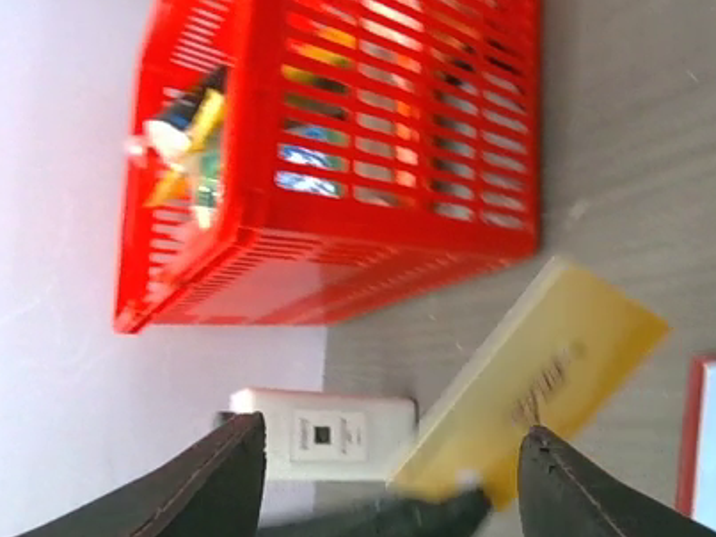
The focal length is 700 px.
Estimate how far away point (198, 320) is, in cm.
71.2
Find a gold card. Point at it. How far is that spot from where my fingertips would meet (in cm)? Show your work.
Where the fingertips would meet: pixel (387, 439), depth ≈ 14.9 cm
Gold card: pixel (572, 336), depth ≈ 19.7 cm
Ahead = object depth − fingertip depth = 19.7 − 14.9 = 4.8 cm
Right of the fingertips ≈ 5.1 cm
Down from the fingertips ≈ -2.3 cm
Distance = √(ahead² + right² + down²) = √(4.8² + 5.1² + (-2.3)²) = 7.4 cm
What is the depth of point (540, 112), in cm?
51.7
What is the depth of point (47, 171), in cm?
76.5
